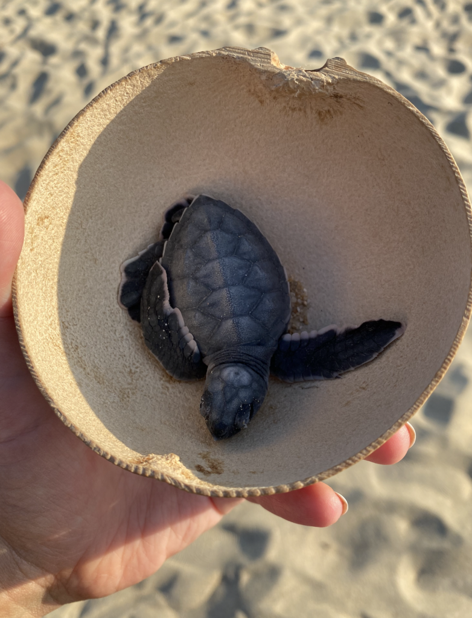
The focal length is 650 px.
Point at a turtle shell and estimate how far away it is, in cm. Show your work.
Location: (226, 279)
Edges: (191, 205), (267, 350)
Size in pixels = √((267 - 191)² + (350 - 205)²) = 164 px
Real size ≈ 4.6 cm
Depth = focal length · real size / size in pixels = 650 · 4.6 / 164 = 18.2 cm
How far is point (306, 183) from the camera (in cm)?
18.6
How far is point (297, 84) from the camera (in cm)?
16.7
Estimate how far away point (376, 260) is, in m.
0.175
